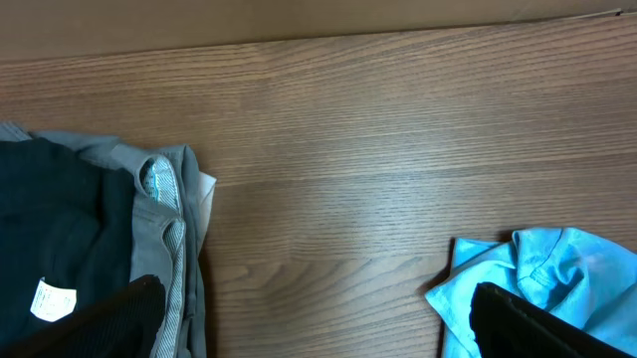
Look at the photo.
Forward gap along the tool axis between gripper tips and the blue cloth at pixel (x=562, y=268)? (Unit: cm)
Estimated 17.4 centimeters.
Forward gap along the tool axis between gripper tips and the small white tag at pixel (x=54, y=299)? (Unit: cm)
Estimated 11.3 centimeters.
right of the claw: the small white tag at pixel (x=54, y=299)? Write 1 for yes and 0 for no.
0
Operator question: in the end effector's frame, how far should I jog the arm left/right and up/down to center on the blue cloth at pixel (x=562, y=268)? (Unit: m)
It's 0.240 meters right and 0.144 meters down in the gripper's frame.
